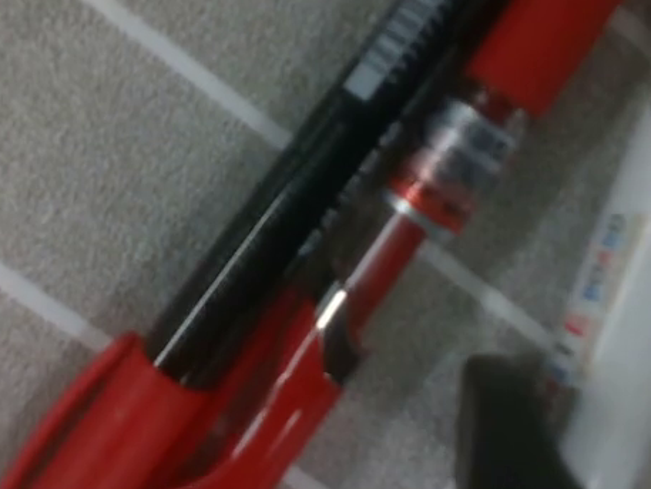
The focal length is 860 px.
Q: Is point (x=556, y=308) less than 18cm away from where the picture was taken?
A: Yes
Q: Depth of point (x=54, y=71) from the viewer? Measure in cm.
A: 12.2cm
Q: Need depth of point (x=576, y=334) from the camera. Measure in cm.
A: 11.6cm
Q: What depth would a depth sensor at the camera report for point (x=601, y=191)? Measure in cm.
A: 12.7cm
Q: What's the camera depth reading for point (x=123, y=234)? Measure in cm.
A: 12.8cm
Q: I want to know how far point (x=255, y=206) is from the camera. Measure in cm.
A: 12.0cm
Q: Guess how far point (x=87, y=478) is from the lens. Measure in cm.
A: 12.2cm
